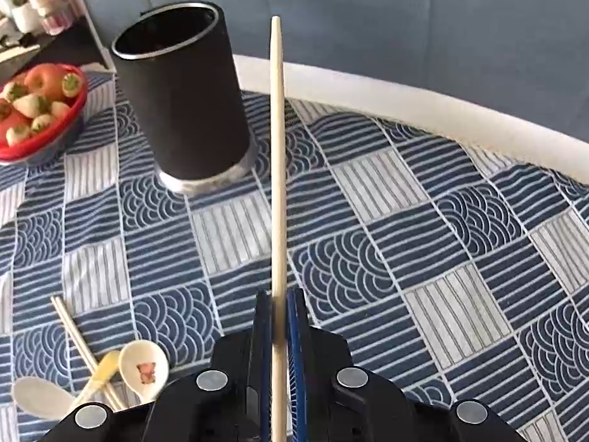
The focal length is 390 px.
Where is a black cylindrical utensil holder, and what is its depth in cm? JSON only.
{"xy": [175, 58], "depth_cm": 28.0}
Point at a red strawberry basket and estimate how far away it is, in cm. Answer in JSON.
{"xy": [37, 149], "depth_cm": 40.8}
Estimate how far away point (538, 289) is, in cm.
27.8
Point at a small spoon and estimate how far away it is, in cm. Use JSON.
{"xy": [143, 361], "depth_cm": 28.7}
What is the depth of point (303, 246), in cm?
34.0
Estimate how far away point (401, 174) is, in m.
0.375
